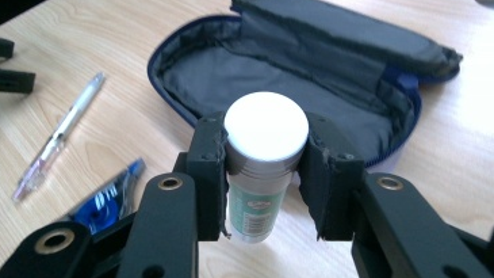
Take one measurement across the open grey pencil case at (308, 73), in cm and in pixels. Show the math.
Physical size ≈ 21.5 cm
Edges: (166, 39), (420, 100)
Size in pixels = √((420 - 166)² + (100 - 39)²) = 261 px
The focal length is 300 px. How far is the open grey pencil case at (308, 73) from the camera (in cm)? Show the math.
Distance = focal length × physical size / size in pixels = 300 × 21.5 / 261 = 24.7 cm
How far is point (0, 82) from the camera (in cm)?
29.4
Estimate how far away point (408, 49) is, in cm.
22.9
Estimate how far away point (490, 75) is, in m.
0.251
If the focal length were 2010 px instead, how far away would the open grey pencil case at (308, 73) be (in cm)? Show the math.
Distance = focal length × physical size / size in pixels = 2010 × 21.5 / 261 = 165.6 cm
